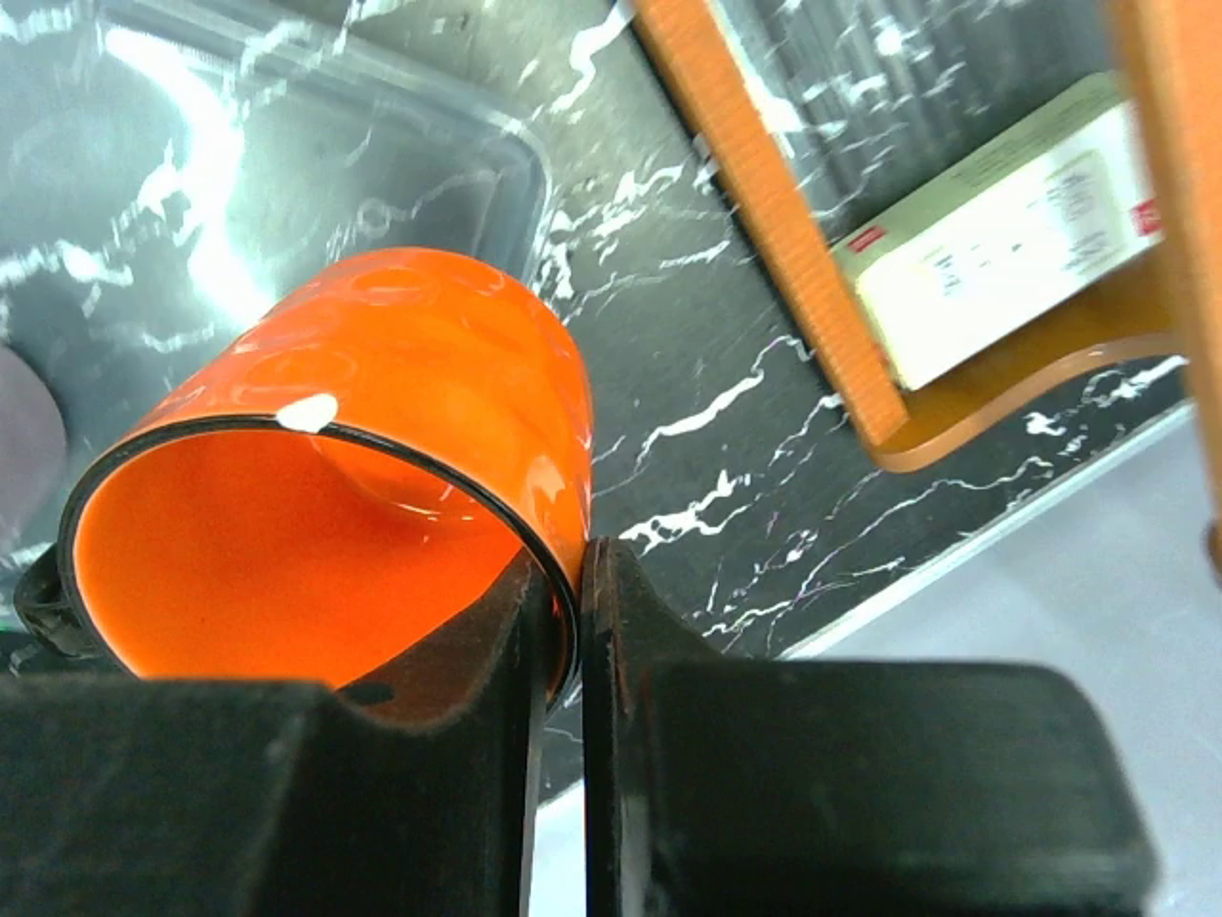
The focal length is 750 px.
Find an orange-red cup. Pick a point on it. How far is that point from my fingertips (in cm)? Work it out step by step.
Where the fingertips would meet: at (571, 550), depth ≈ 14.9 cm
Orange-red cup: at (333, 488), depth ≈ 19.0 cm
Ahead = object depth − fingertip depth = 19.0 − 14.9 = 4.1 cm
Right of the fingertips ≈ -6.3 cm
Down from the fingertips ≈ -1.1 cm
Straight-line distance = √(ahead² + right² + down²) = √(4.1² + (-6.3)² + (-1.1)²) = 7.6 cm
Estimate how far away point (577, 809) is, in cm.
41.5
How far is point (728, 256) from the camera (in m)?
0.290
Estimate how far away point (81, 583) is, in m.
0.126
